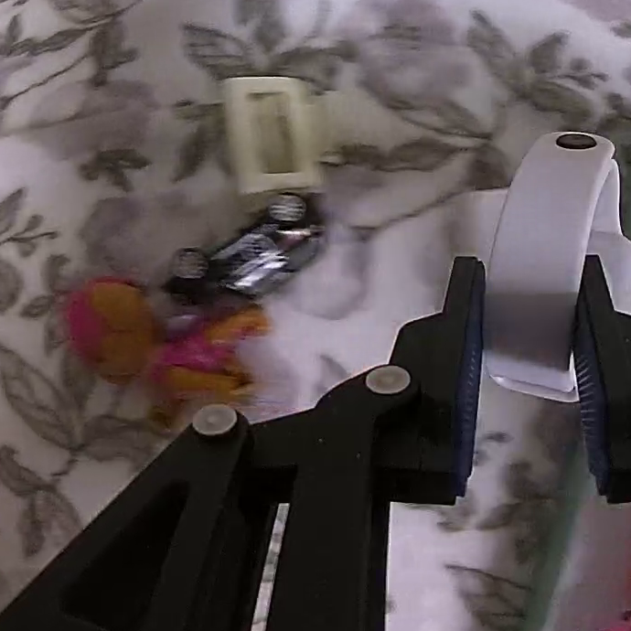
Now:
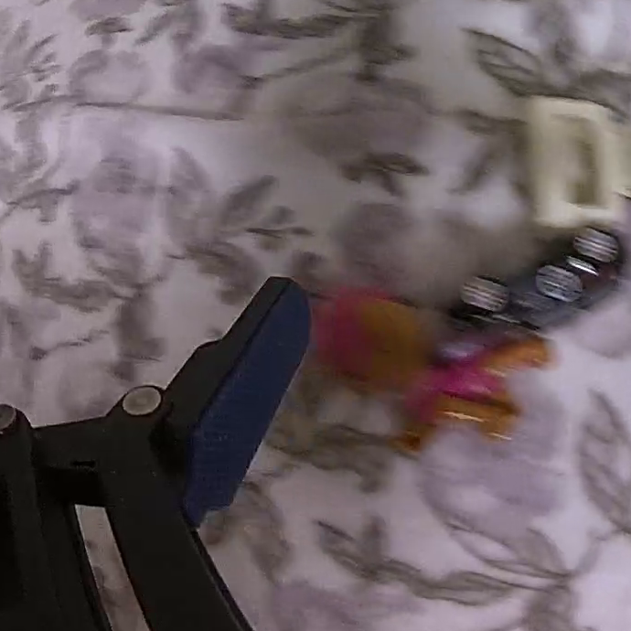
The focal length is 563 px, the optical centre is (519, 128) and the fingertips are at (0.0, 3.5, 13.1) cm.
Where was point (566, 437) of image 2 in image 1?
[304, 401]
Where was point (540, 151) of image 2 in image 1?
[236, 128]
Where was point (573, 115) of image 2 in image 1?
[268, 91]
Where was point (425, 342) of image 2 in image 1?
[150, 320]
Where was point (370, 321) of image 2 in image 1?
[99, 307]
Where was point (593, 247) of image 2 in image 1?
[282, 210]
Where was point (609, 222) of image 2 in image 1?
[301, 186]
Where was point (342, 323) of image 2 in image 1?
[78, 309]
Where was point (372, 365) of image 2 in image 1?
[107, 348]
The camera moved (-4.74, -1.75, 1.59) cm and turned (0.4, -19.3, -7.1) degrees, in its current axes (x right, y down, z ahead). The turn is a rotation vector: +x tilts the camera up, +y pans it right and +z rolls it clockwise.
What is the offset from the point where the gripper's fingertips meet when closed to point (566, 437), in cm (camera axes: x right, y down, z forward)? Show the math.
In image 1: (304, 401)
Lens distortion: too large to triangulate
Estimated depth ≈ 19.3 cm
Right of the camera ≈ 1.8 cm
Down from the camera ≈ 11.9 cm
Offset = (right, down, depth) - fingertips = (1.8, 11.9, 19.3) - (0.0, 3.5, 13.1) = (1.8, 8.4, 6.2) cm
Between the fingers? no
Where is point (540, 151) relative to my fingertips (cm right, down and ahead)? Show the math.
In image 1: (236, 128)
Lens distortion: too large to triangulate
Estimated depth ≈ 21.5 cm
Right of the camera = (x - centre x) · depth / focal length = (540 - 519) · 21.5 / 563 = 0.8 cm
Down from the camera = (y - centre y) · depth / focal length = (151 - 128) · 21.5 / 563 = 0.9 cm
Offset = (right, down, depth) - fingertips = (0.8, 0.9, 21.5) - (0.0, 3.5, 13.1) = (0.8, -2.6, 8.4) cm
Between the fingers? no
